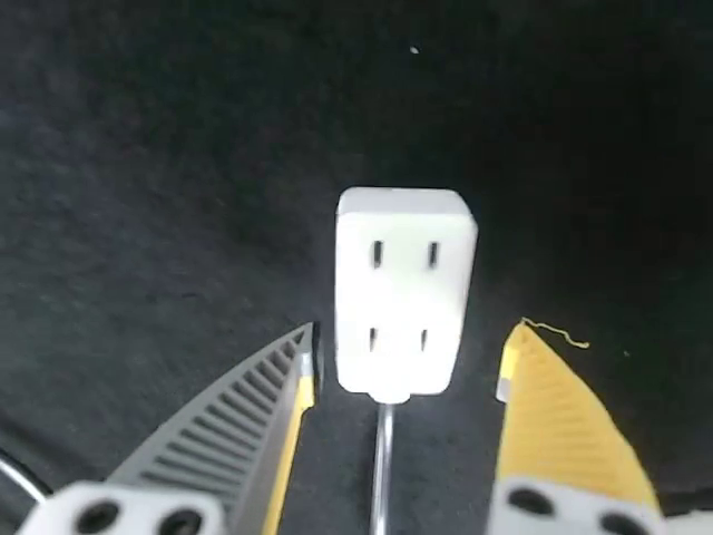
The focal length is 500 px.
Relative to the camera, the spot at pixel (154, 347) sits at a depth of 167 millimeters.
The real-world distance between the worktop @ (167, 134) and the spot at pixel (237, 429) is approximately 88 millimeters.
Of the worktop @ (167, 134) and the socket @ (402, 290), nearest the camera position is the socket.
